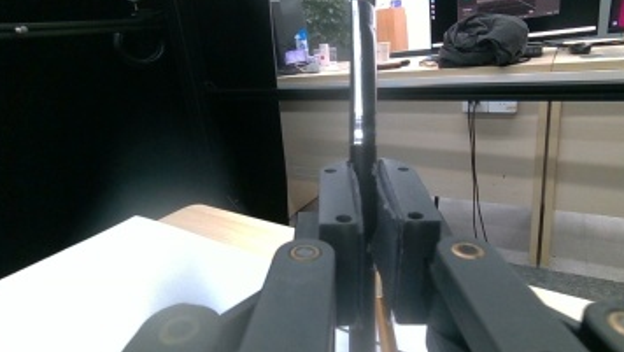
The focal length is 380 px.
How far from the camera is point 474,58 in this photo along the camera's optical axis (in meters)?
1.205

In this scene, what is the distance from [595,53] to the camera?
1.148 meters

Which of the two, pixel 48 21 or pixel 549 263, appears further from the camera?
pixel 549 263

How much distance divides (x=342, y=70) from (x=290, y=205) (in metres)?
0.733

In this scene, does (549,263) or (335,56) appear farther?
(335,56)

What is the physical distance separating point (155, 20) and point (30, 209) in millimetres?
754

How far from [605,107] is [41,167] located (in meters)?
1.711

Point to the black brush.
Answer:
[363, 72]

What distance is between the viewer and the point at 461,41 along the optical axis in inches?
48.31

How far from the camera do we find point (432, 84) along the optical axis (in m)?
0.993

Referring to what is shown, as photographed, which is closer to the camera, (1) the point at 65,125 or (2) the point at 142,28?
(1) the point at 65,125

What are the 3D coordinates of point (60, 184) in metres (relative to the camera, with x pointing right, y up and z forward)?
(-0.791, -0.027, 1.237)

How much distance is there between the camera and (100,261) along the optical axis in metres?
0.487

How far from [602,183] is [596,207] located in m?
0.090

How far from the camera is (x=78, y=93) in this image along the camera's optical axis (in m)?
1.261

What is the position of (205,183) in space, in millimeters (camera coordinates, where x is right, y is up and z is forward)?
(-424, -28, 1562)

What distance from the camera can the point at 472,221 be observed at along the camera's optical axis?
154.9 cm

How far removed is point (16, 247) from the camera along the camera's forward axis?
1163mm
